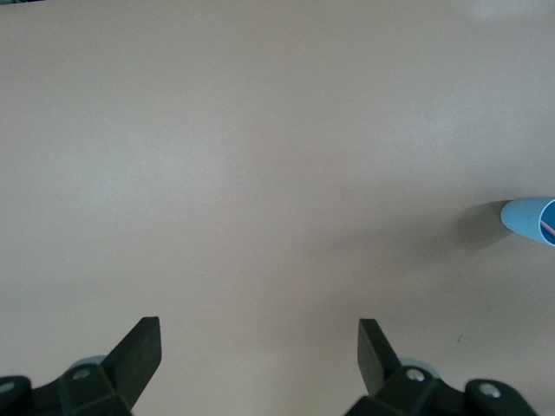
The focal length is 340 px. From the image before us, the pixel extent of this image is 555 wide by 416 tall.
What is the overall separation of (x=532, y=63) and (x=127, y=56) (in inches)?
27.54

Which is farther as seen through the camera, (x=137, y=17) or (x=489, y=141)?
(x=489, y=141)

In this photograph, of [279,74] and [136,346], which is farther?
[279,74]

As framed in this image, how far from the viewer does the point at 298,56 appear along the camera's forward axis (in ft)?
1.874

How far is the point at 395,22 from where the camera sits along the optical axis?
56.9 cm

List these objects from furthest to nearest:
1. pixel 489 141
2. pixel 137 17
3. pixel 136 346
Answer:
1. pixel 489 141
2. pixel 137 17
3. pixel 136 346

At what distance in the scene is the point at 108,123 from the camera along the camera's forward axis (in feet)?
1.887

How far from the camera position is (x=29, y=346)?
61.5 centimetres

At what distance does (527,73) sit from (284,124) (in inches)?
17.10

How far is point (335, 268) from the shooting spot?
61.3 cm

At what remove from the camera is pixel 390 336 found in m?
0.631

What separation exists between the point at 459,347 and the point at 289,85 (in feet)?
1.909

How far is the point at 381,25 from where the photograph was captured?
0.569 metres

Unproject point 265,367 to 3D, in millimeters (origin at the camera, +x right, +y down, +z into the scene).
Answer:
(-27, 293, 631)

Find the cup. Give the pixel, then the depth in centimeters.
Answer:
(531,221), 52.3 centimeters

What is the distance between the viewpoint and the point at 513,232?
0.613 m

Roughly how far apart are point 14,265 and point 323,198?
0.568 meters

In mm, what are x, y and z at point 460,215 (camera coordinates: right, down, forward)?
(327, 7, 608)
